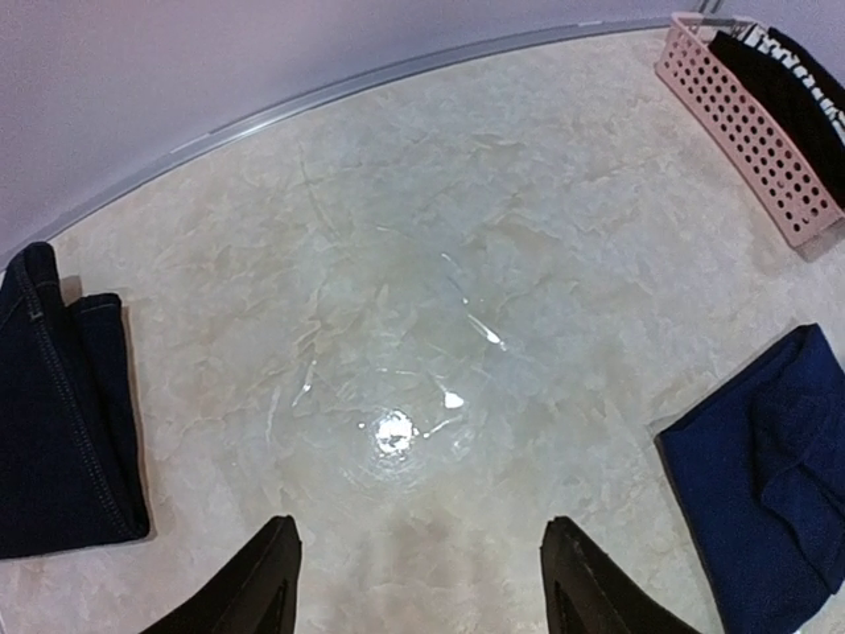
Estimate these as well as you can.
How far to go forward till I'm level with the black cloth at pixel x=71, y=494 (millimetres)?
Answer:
Around 87mm
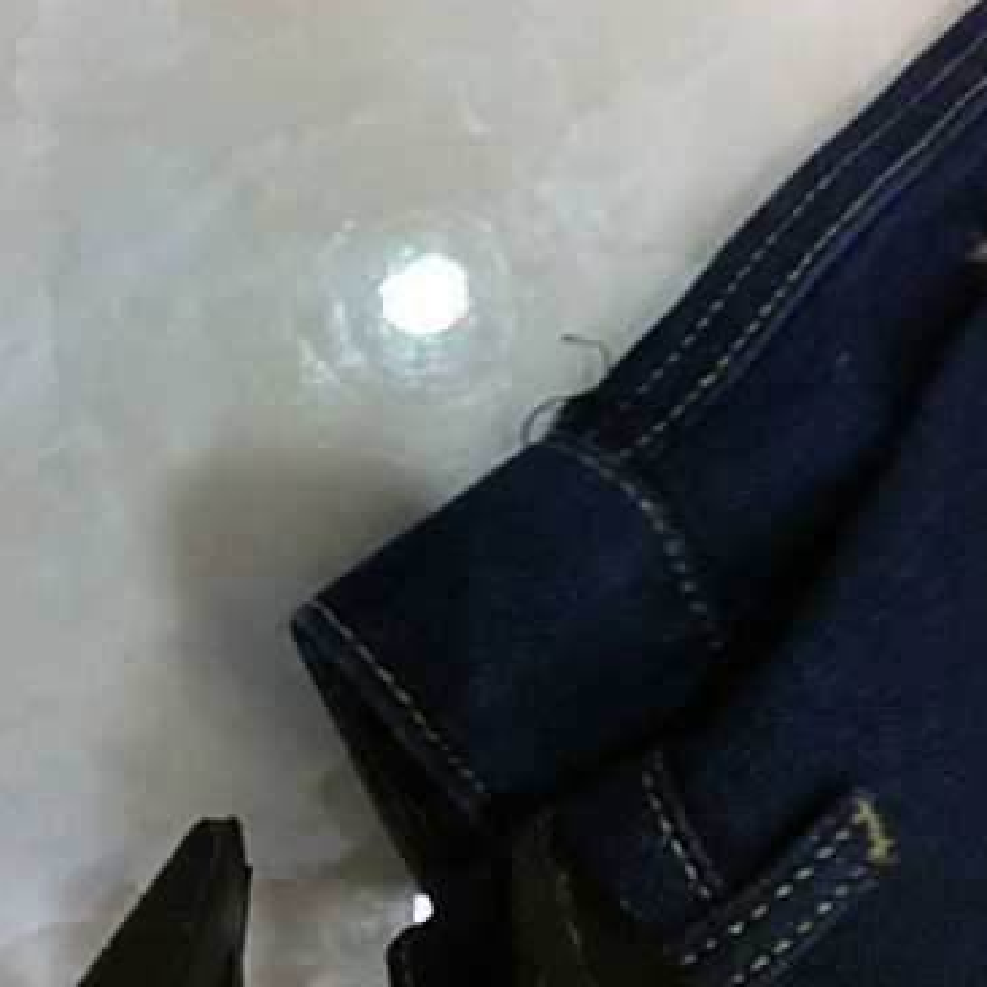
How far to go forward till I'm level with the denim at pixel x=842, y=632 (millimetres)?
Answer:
Around 15mm
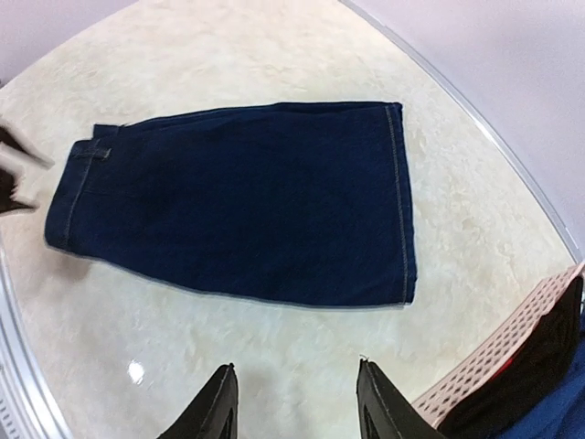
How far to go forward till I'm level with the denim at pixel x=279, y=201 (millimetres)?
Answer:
Around 252mm
